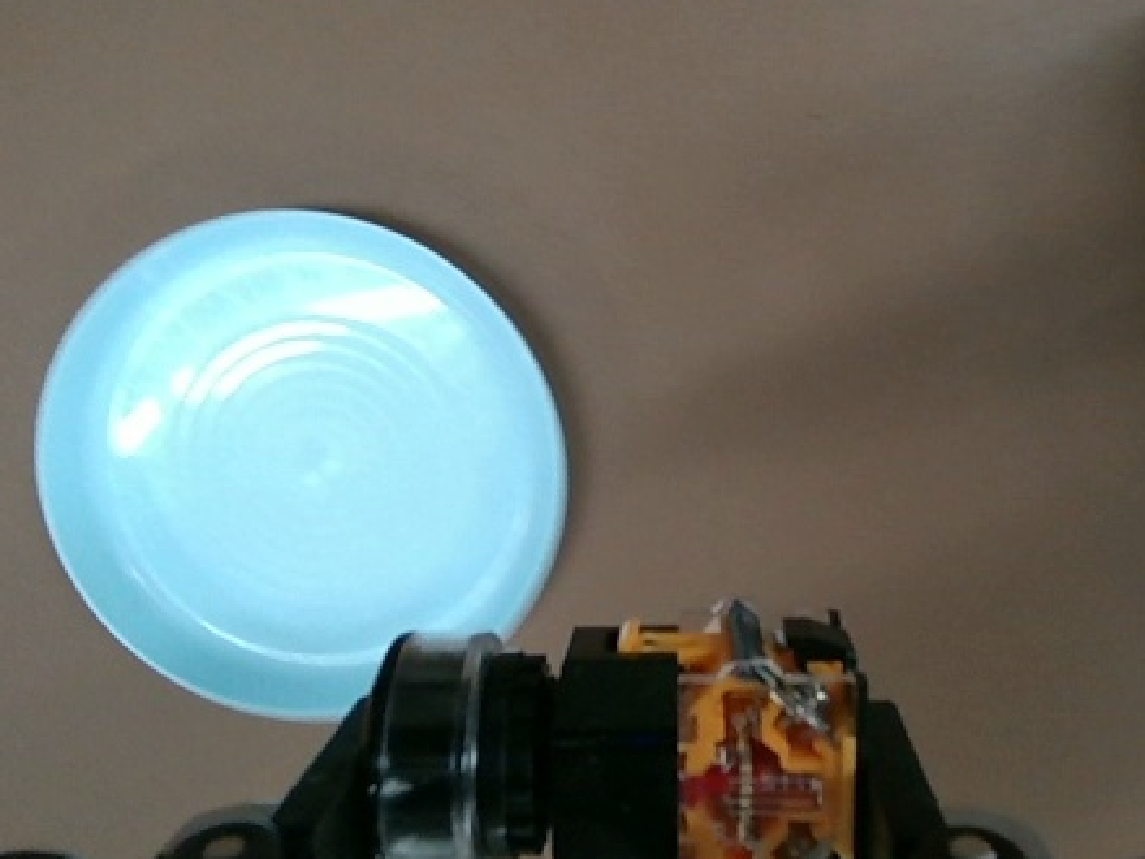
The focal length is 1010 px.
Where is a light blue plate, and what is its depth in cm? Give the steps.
Location: (300, 436)
Edges: (67, 565), (525, 347)
Apparent size = √((525 − 67)² + (565 − 347)²) = 507 px
Physical size ≈ 18.2 cm
Distance = focal length × physical size ÷ apparent size = 1010 × 18.2 ÷ 507 = 36.3 cm
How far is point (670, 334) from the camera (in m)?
0.38
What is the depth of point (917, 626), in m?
0.40
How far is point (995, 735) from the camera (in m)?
0.41
